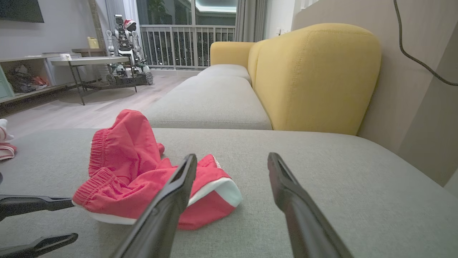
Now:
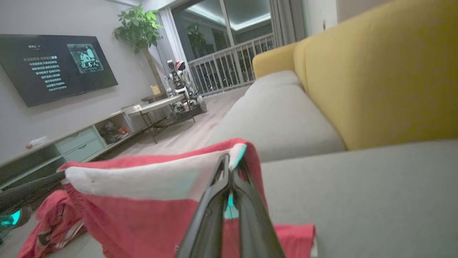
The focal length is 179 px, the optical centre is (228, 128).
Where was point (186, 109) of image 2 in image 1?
[128, 76]
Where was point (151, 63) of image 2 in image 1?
[94, 11]
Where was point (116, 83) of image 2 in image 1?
[41, 20]
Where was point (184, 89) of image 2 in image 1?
[130, 53]
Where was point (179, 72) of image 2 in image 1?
[127, 32]
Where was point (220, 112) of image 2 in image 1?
[166, 88]
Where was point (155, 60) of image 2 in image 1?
[100, 9]
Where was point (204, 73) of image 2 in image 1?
[156, 43]
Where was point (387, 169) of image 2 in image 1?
[297, 142]
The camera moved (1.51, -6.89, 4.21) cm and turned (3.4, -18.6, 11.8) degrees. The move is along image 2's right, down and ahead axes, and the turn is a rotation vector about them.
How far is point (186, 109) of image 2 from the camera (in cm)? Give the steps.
Match in image 1: (128, 76)
Lens distortion: small
With the camera's turn undone = (128, 76) rotated by (-3.4, 18.6, -11.8) degrees = (189, 106)
Shift in x = 189 − 186 = 3 px, too small to triangulate
Depth by eye ≈ 317.0 cm
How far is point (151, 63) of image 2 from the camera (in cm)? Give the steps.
Match in image 1: (94, 11)
Lens distortion: too large to triangulate
Depth by eye ≈ 335.9 cm
